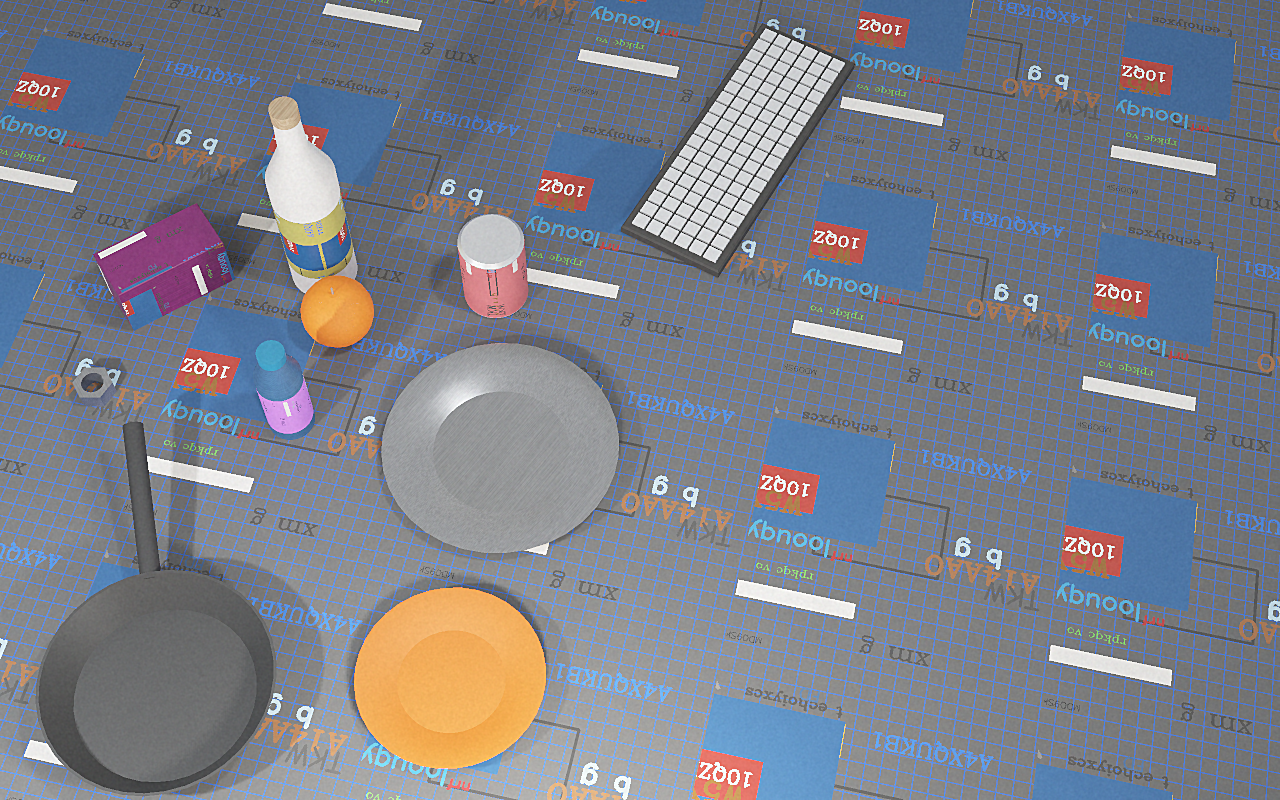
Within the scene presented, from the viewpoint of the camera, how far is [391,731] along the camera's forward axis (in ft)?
6.072

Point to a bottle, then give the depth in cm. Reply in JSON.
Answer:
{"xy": [282, 392], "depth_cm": 193.8}

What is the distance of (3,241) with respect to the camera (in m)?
2.153

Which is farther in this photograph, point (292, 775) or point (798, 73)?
point (798, 73)

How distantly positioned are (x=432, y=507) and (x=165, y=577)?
0.940ft

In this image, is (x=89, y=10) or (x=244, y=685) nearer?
(x=244, y=685)

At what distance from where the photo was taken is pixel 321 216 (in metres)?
1.987

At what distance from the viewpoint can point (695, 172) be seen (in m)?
2.189

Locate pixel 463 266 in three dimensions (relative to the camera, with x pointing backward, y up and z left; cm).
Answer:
(-203.8, 14.8, 19.6)

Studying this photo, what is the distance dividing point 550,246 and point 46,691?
2.461ft

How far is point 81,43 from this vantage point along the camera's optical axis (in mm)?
2299

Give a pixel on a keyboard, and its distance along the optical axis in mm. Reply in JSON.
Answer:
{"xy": [738, 150], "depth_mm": 2205}

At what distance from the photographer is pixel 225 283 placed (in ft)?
6.969

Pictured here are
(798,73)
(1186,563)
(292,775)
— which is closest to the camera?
(292,775)

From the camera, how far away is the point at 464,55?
7.529 feet

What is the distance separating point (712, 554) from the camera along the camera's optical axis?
196.4 cm

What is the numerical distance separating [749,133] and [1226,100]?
1.961 ft

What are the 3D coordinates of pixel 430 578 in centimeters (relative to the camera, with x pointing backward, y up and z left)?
(-194.8, -19.0, 22.2)

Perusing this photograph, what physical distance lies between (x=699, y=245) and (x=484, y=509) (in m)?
0.411
